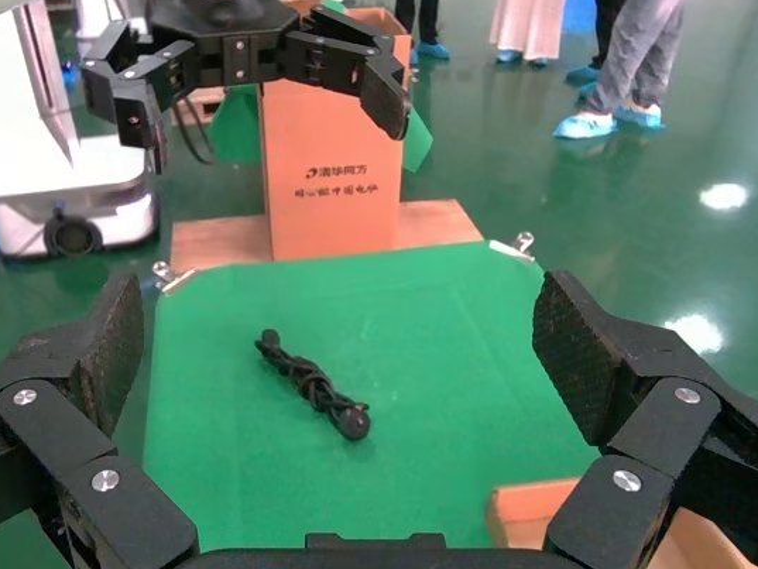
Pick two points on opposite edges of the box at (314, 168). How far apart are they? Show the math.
Physical size ≈ 40.3 cm
Edges: (265, 171), (401, 165)
Size in the image = √((401 − 265)² + (171 − 165)²) = 136 px
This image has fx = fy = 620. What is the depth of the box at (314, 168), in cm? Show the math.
Distance from the camera = focal length × physical size ÷ size in the image = 620 × 40.3 ÷ 136 = 183.7 cm
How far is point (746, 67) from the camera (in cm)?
378.5
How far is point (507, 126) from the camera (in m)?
3.205
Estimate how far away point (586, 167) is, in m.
2.777
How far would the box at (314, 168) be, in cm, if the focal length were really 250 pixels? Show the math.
Distance from the camera = focal length × physical size ÷ size in the image = 250 × 40.3 ÷ 136 = 74.1 cm
